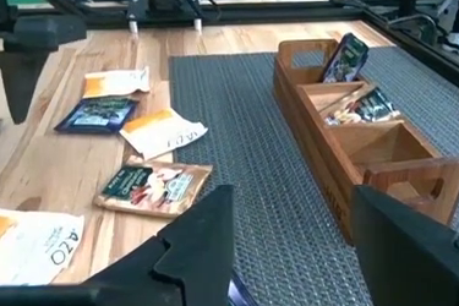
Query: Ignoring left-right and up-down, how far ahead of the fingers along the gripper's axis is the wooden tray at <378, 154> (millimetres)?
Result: 217 mm
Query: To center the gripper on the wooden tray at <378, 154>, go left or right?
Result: right
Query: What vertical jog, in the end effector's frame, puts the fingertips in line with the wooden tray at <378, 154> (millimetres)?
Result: down 82 mm
